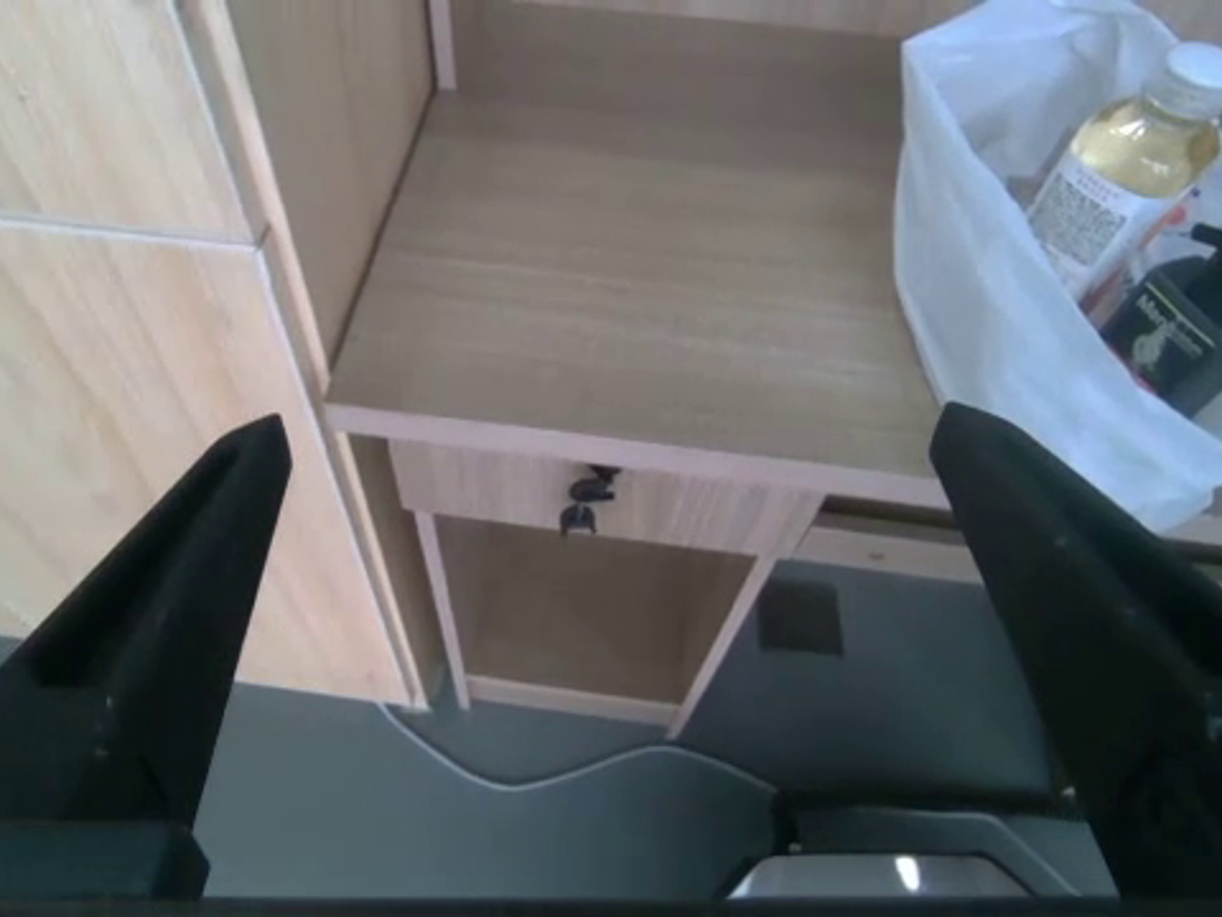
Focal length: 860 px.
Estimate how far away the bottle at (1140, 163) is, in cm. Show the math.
True size ≈ 6.1 cm
Edges: (1093, 118), (1180, 201)
Size in the image = sqrt((1180 - 1093)^2 + (201 - 118)^2) = 120 px
Distance = focal length * true size / size in the image = 860 * 6.1 / 120 = 43.7 cm
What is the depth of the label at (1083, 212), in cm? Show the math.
True size ≈ 5.7 cm
Edges: (1047, 179), (1126, 251)
Size in the image = sqrt((1126 - 1047)^2 + (251 - 179)^2) = 107 px
Distance = focal length * true size / size in the image = 860 * 5.7 / 107 = 45.8 cm
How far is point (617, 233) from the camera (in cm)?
58.1
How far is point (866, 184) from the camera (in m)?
0.617
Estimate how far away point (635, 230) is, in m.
0.583
